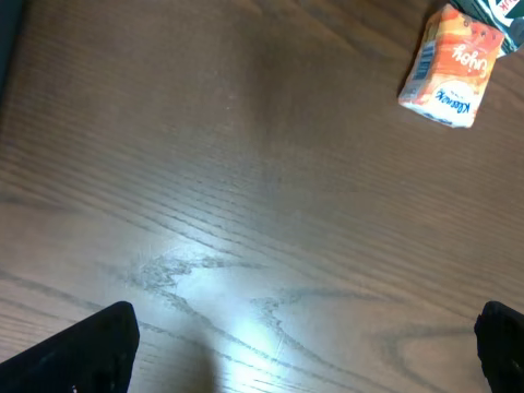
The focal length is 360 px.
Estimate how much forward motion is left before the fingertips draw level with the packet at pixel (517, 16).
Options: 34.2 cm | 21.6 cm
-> 21.6 cm
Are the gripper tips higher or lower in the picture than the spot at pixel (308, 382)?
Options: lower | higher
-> higher
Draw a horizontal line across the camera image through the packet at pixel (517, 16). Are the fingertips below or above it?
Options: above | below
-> below
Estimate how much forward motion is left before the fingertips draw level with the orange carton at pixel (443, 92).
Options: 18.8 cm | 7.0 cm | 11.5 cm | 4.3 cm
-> 18.8 cm
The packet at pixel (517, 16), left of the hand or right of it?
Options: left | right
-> right
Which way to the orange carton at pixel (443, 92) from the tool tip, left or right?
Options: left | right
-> right
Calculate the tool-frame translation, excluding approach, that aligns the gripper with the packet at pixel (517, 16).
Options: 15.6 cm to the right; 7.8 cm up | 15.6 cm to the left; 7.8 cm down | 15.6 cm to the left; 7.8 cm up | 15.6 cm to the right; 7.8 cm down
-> 15.6 cm to the right; 7.8 cm up
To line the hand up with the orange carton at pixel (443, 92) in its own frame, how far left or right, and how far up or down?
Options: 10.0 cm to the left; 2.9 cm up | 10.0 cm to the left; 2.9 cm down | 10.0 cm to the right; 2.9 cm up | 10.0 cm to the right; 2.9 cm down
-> 10.0 cm to the right; 2.9 cm up
